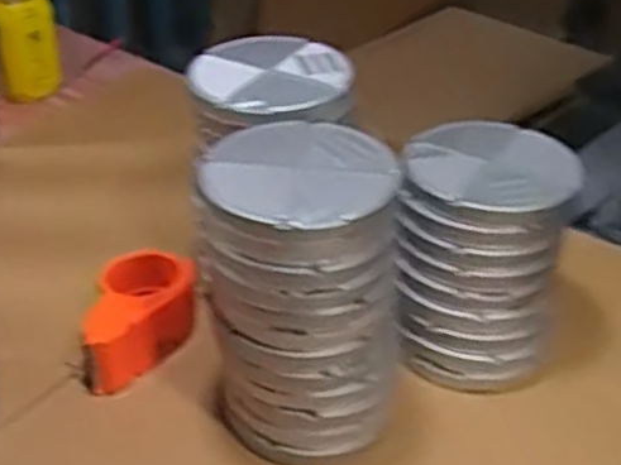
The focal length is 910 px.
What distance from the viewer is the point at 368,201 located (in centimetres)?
60.9

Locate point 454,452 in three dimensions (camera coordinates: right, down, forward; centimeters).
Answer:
(10.7, 16.6, 72.6)

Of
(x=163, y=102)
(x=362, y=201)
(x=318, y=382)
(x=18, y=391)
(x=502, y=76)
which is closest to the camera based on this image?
(x=362, y=201)

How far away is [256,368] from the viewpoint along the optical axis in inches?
26.74

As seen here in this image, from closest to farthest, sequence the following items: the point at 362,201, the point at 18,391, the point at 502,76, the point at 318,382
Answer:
1. the point at 362,201
2. the point at 318,382
3. the point at 18,391
4. the point at 502,76

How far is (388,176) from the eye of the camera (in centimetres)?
63.0

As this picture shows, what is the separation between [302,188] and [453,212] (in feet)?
0.52

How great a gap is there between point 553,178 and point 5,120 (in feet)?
2.29

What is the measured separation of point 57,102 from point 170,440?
0.59 m

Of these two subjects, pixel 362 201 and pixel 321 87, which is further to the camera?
pixel 321 87

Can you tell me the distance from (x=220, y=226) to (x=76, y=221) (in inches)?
15.01

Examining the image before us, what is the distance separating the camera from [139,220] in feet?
3.10

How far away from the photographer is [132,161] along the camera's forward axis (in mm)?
1030

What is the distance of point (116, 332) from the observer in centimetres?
74.8

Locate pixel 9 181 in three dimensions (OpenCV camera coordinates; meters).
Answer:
(-0.341, -0.057, 1.006)

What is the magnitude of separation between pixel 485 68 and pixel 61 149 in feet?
3.50

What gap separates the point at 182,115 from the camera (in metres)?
1.08

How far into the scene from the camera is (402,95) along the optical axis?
1864 millimetres

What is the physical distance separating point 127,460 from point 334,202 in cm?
26.3

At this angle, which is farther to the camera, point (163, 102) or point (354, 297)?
point (163, 102)

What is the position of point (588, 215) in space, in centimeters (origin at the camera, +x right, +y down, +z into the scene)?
(28.6, -2.0, 98.9)

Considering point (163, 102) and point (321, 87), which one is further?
point (163, 102)

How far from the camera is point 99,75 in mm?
1263
